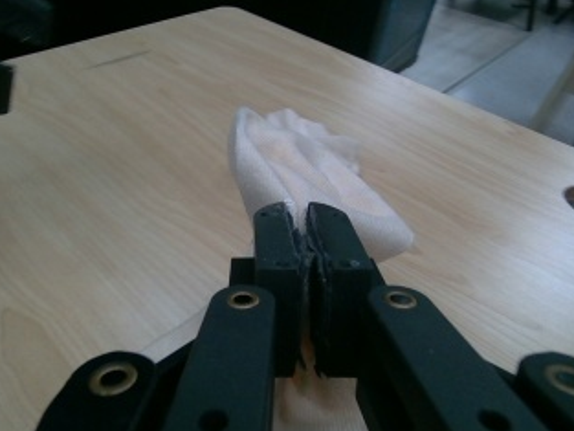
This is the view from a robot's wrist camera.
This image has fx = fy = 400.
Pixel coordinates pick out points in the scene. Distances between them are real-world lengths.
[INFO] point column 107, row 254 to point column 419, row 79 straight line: 199.1 centimeters
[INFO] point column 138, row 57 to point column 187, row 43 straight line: 7.4 centimeters
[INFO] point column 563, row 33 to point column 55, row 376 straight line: 333.5 centimeters
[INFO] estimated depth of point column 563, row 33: 264.4 centimeters
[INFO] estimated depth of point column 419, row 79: 196.7 centimeters
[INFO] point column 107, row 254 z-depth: 25.7 centimeters
